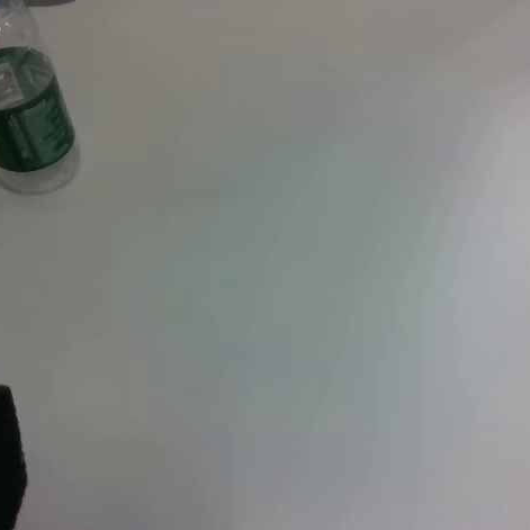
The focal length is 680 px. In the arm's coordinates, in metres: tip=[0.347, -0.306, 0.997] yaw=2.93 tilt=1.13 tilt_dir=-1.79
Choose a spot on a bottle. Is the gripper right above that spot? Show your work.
Bottle: at (0, 68)
Spot straight below the gripper: below the picture
Gap right in the picture ≈ -0.148 m
Gap up in the picture ≈ 0.269 m
Picture right, in the arm's axes = (cos(yaw), sin(yaw)) = (cos(2.93), sin(2.93)) = (-0.978, 0.210)
Picture up, in the arm's axes = (-sin(yaw), cos(yaw)) = (-0.210, -0.978)
Move = gap right × picture right + gap up × picture up = -0.148 × (-0.978, 0.210) + 0.269 × (-0.210, -0.978) = (0.088, -0.294) m
New position = tip + move = (0.347, -0.306) + (0.088, -0.294) = (0.435, -0.600) m
Distance to move = √(0.088² + (-0.294)²) = 0.307 m
Lined up (within 0.02 m)? 0.307 ≥ 0.02, so no
